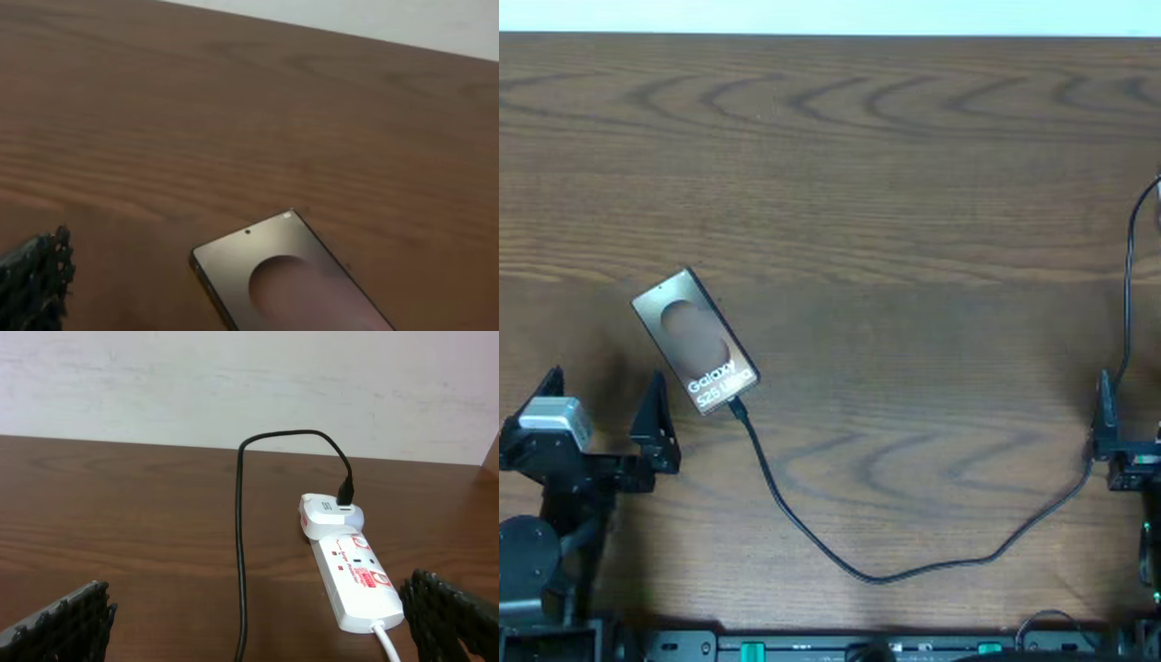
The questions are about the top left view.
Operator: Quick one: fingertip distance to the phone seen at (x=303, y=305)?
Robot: About 0.192 m straight-line.
